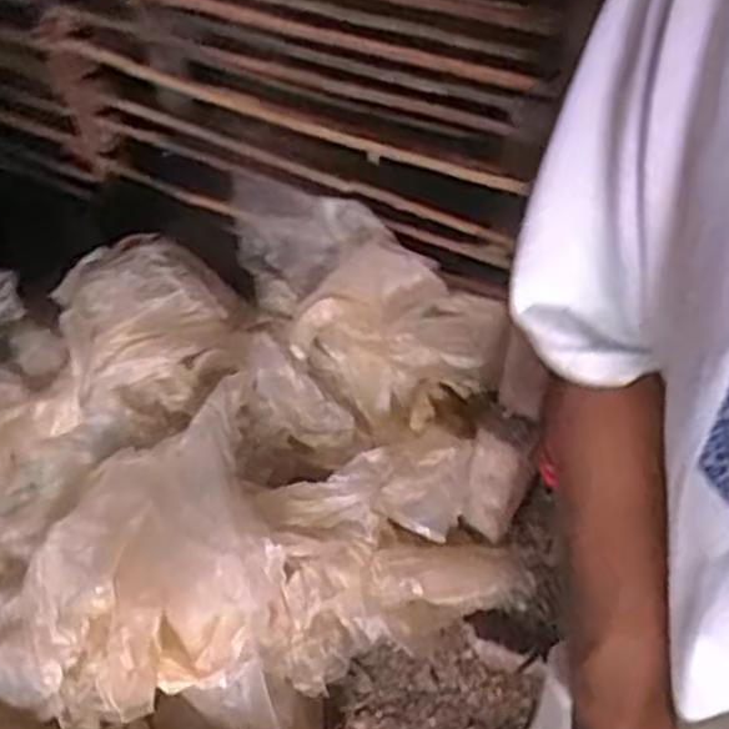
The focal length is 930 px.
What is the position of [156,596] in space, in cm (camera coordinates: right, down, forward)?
(-29.1, 32.4, 127.8)

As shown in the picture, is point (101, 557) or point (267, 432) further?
point (267, 432)

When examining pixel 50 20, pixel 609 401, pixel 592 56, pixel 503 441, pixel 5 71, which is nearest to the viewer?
pixel 592 56

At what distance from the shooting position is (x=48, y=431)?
1.351 metres

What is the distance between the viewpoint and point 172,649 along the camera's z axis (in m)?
1.301

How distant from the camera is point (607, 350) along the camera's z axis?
0.451 meters

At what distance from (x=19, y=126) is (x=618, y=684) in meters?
1.783

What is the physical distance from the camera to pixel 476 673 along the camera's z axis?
1.483m

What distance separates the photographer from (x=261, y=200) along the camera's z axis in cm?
147.2

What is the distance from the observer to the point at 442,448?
1.390 meters

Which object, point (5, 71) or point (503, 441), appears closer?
point (503, 441)

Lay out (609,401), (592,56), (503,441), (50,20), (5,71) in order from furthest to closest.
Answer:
(5,71)
(50,20)
(503,441)
(609,401)
(592,56)

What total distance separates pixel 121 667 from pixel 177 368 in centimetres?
43.8

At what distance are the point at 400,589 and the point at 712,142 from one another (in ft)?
3.866

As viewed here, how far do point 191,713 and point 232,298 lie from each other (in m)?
0.636

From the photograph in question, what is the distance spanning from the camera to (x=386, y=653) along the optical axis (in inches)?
59.13

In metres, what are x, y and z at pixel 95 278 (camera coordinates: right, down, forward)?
(-0.405, -0.129, 1.357)

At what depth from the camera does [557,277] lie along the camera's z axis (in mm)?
452

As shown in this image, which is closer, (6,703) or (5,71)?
(6,703)

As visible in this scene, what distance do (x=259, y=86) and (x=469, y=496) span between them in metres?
0.830

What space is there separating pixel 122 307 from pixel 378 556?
1.753 feet

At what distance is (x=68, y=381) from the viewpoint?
1.361 meters

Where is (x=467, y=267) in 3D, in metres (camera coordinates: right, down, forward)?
(0.149, -0.143, 1.389)
